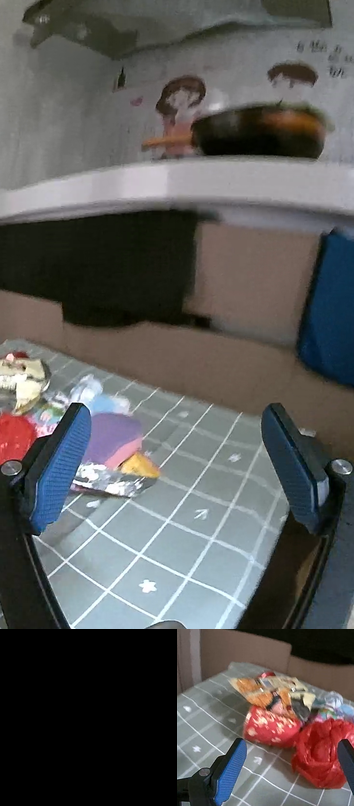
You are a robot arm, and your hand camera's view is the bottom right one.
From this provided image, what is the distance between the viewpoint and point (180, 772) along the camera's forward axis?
205 millimetres

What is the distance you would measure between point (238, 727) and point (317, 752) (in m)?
0.160

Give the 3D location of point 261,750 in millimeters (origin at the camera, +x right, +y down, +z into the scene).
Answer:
(-8, 57, 265)

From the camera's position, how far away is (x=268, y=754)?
0.260 m

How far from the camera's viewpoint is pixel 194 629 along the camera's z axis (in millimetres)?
613

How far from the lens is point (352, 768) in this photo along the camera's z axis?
79 millimetres

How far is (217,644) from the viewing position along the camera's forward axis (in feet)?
2.049

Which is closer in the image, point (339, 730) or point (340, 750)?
point (340, 750)

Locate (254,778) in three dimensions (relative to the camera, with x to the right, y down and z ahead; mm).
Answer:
(-18, 91, 223)

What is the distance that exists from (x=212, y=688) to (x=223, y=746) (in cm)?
19.2

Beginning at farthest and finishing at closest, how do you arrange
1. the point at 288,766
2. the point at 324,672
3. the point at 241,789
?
the point at 324,672
the point at 288,766
the point at 241,789

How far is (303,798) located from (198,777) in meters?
0.177

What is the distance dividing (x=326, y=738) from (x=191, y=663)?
0.747 meters

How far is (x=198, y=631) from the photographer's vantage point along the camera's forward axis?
639 mm

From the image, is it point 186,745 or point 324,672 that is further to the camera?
point 324,672

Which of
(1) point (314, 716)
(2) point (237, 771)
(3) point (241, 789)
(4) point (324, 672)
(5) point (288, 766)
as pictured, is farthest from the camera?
(4) point (324, 672)

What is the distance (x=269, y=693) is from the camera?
9.79 inches

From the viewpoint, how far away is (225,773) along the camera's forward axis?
82 millimetres

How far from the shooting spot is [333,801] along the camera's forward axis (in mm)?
197

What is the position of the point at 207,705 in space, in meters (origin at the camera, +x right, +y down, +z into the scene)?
(-0.132, -0.023, 0.337)

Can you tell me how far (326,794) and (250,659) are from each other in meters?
0.518

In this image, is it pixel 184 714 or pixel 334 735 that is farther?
pixel 184 714

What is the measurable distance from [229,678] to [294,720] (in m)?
0.273
